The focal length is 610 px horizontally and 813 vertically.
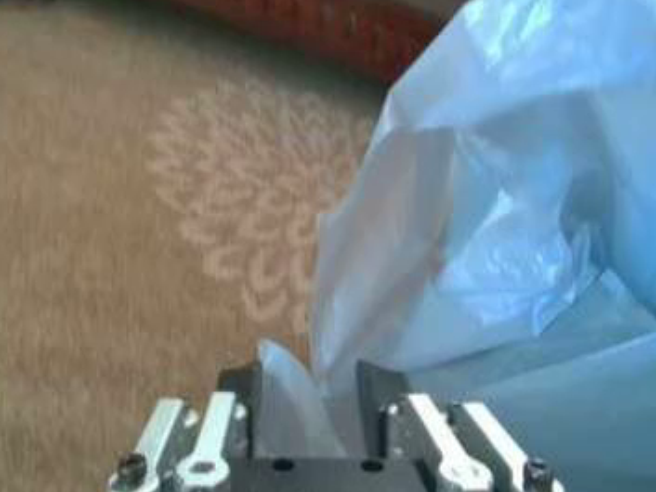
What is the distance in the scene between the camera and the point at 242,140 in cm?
76.8

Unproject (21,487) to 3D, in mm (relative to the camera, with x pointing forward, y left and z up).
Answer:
(387, 200, -118)

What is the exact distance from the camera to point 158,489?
131mm

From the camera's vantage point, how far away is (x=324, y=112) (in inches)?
35.84

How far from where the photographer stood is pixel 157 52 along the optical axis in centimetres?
83.4

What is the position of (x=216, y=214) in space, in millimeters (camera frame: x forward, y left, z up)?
(651, 122, 27)

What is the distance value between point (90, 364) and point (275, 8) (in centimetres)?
46.7

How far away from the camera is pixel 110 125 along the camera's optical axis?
0.682 meters

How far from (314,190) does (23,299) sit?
0.375m

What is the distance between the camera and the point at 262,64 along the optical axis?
0.935 m

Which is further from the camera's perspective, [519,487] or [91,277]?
[91,277]

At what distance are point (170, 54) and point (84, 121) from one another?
20.7cm

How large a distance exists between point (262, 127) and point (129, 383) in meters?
0.400

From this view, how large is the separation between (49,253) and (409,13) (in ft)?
1.775

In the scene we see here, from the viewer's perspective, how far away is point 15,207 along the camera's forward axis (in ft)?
1.785

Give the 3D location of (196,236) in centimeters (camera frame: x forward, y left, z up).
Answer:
(61.7, 13.7, 0.8)

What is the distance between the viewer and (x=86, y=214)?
0.573 metres

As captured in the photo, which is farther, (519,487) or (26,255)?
(26,255)

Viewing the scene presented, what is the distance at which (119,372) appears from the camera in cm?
47.6

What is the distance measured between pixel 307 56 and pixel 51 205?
0.550 metres
